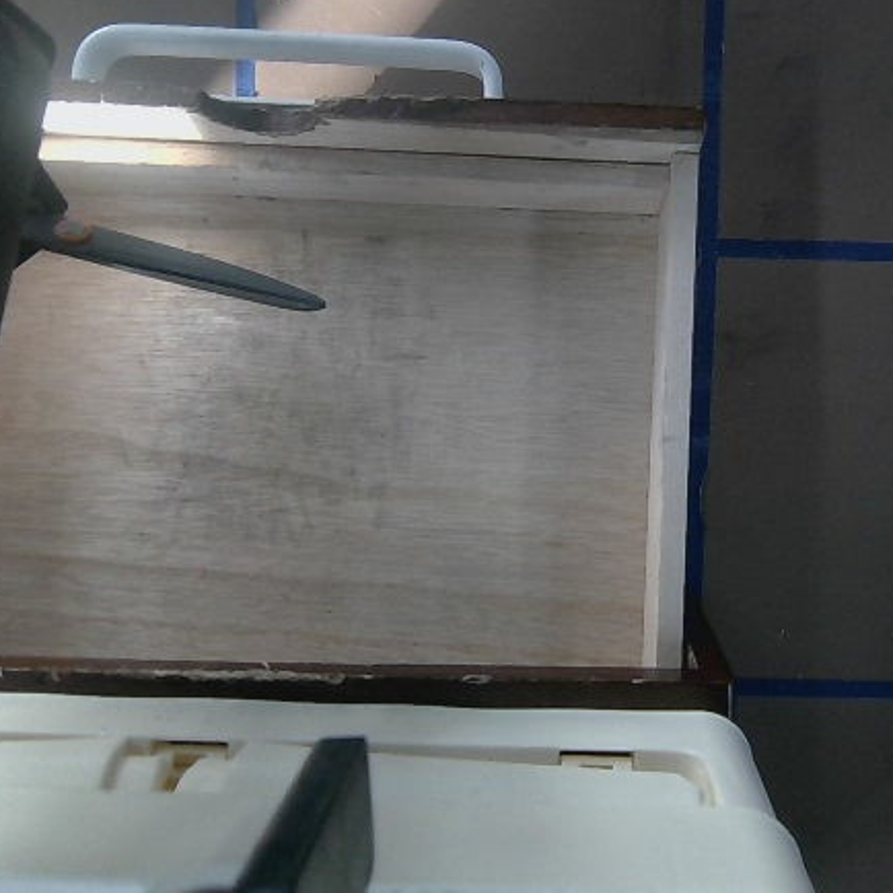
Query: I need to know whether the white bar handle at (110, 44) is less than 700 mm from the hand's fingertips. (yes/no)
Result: Yes
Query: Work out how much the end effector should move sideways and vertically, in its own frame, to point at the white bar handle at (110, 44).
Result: Left by 194 mm and up by 173 mm
